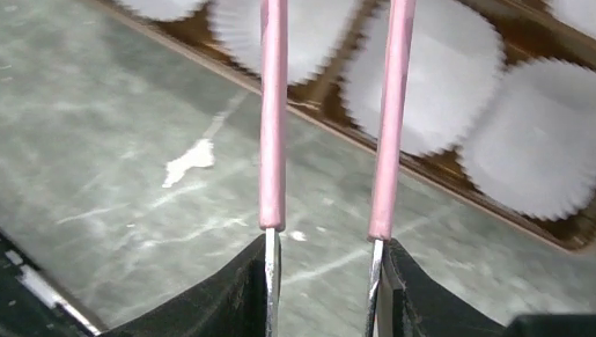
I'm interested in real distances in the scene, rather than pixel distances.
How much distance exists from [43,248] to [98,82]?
0.116 m

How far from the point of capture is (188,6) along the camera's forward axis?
29.7cm

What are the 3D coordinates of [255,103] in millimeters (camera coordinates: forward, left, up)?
(317, 25, 40)

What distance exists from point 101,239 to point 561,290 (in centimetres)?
29.5

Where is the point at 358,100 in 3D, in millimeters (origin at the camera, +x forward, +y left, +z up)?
(290, -36, 39)

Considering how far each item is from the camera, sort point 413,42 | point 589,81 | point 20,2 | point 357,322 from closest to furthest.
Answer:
point 589,81, point 413,42, point 357,322, point 20,2

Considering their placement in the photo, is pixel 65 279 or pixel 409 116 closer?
pixel 409 116

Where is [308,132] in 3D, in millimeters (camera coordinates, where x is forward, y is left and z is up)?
(312, -7, 22)

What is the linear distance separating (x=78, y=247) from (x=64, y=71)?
11.4 cm

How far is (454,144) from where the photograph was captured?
277 mm

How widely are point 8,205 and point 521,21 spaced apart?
1.107 feet

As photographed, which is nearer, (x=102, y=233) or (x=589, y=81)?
(x=589, y=81)

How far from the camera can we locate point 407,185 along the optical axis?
11.94 inches

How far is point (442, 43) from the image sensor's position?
286 mm

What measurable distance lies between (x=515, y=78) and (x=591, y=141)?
0.054 metres

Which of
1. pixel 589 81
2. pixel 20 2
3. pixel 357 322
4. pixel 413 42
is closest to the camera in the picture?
pixel 589 81

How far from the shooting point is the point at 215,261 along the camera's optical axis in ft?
1.076

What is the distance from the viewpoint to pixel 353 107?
0.943 feet

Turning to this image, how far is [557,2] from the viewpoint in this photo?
263 millimetres

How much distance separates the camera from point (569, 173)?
0.862 ft

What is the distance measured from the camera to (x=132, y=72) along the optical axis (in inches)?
12.96

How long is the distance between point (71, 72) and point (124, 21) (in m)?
0.078
